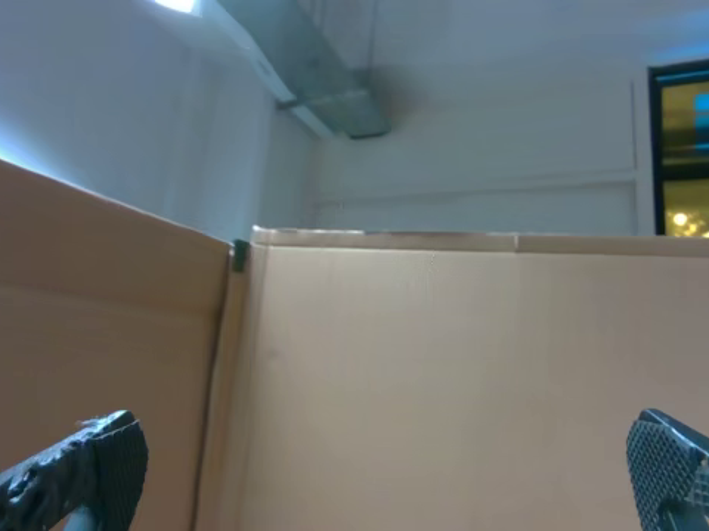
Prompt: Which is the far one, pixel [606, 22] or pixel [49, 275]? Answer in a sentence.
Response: Pixel [606, 22] lies farther out.

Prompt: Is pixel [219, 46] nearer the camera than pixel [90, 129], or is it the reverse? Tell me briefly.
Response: Should be pixel [90, 129].

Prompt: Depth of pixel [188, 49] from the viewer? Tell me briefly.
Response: 274 cm or so.

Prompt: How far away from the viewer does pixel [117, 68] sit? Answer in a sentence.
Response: Its depth is about 239 cm.

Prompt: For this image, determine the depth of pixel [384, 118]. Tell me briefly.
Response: Roughly 278 cm.

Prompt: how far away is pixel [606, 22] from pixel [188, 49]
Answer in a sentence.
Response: The distance is about 224 cm.

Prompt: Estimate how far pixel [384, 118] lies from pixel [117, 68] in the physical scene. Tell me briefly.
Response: Best guess: 138 cm.

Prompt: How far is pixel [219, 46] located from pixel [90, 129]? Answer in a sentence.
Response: They're about 82 cm apart.

